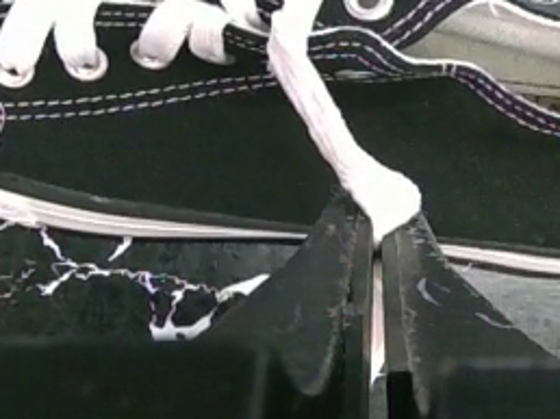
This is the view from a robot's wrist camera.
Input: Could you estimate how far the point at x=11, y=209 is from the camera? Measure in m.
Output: It's 0.222 m away.
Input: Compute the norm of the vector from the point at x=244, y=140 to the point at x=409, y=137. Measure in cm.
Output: Approximately 4.0 cm.
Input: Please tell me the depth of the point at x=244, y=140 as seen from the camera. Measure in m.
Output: Close to 0.205 m.
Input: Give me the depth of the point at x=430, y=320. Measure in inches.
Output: Looks like 3.5 in.
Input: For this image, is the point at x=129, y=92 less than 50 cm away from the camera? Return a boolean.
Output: true
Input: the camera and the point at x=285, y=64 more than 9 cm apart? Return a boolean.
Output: true
